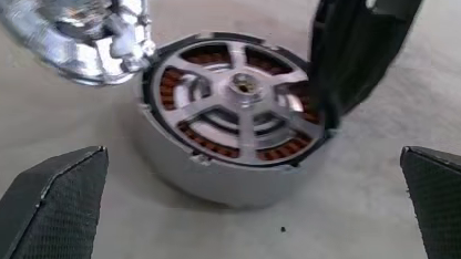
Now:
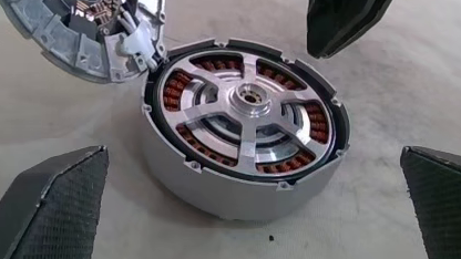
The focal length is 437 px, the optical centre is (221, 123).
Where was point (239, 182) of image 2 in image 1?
moved
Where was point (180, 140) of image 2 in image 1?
moved
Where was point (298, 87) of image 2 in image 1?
moved
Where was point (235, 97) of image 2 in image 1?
moved
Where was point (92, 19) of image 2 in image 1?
moved
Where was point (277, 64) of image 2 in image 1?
moved
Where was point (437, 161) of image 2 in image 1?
on the gripper
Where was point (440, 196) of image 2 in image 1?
on the gripper
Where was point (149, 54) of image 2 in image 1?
moved
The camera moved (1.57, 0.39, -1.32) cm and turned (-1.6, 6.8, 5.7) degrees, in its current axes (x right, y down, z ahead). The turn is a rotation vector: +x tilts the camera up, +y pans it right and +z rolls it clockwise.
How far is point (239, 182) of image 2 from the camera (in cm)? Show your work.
Match in image 1: it moved, so can't triangulate
Depth by eye ≈ 17.7 cm
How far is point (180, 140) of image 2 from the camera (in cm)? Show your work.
Match in image 1: it moved, so can't triangulate
Depth by eye ≈ 18.5 cm
